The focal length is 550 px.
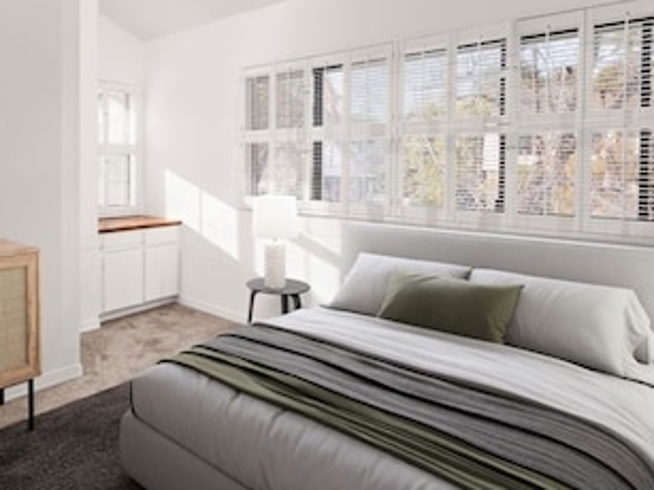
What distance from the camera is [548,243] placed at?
10.7 ft

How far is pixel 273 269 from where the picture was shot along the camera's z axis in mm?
4006

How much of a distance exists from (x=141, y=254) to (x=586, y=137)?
132 inches

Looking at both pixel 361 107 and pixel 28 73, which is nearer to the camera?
pixel 28 73

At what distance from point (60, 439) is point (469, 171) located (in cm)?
278

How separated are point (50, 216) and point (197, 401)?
1.79 metres

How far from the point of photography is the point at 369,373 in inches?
89.6

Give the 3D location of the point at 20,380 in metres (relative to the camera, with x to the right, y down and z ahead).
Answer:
(-1.58, 0.70, 2.63)

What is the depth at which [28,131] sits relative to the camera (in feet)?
9.67

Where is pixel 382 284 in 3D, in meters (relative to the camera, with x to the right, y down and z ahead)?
(0.26, 0.20, 3.32)

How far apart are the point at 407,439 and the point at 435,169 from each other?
2210 mm

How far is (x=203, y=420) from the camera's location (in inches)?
80.9

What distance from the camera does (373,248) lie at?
3795mm

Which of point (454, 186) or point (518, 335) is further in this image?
point (454, 186)

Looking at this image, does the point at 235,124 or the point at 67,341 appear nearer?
the point at 67,341

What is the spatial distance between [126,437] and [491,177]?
8.21 feet

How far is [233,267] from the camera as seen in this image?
472cm

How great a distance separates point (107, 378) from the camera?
11.3 ft

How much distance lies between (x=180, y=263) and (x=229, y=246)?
0.68 metres

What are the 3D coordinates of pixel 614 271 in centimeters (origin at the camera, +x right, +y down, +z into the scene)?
(132, 9, 312)

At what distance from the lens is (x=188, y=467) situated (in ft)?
6.90

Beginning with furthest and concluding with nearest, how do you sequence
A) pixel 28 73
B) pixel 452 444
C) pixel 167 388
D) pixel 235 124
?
pixel 235 124
pixel 28 73
pixel 167 388
pixel 452 444

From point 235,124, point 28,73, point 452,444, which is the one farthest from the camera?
point 235,124
